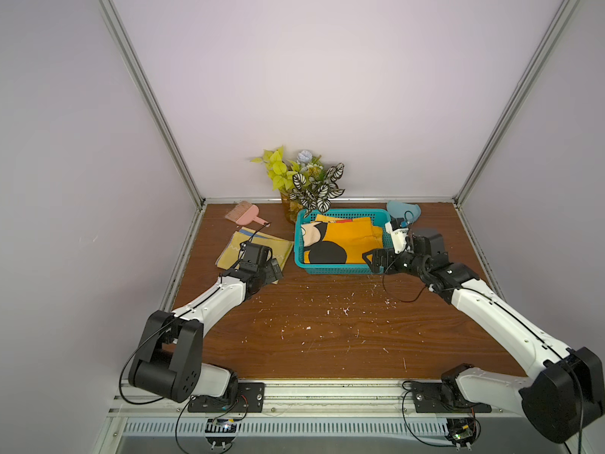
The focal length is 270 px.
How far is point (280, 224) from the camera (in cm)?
115.1
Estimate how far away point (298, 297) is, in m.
0.939
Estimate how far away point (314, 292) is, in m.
0.957
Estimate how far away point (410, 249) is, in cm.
70.6
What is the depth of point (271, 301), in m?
0.933
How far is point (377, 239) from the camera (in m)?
0.997
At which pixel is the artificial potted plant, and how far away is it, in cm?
(307, 184), 93.6 cm
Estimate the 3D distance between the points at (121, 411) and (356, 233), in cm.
88.3
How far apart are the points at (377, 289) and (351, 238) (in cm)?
20.3
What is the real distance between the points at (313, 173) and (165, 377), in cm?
70.8
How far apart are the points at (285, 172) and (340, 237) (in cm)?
31.3
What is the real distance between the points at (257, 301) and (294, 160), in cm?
51.1
